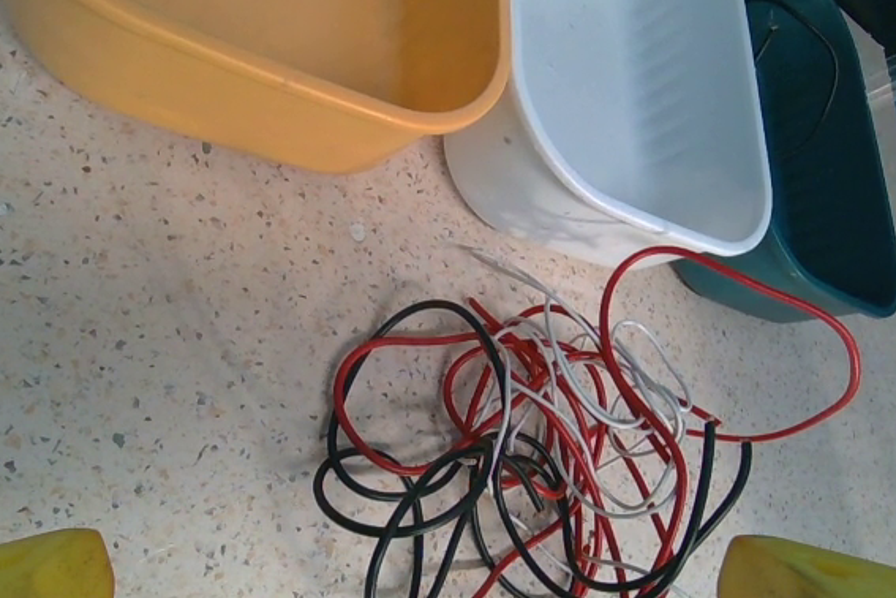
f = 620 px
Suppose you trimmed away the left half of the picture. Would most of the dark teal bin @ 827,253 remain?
yes
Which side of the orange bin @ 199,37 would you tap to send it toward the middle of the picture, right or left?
left
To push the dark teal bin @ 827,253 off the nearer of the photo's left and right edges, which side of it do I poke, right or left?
left
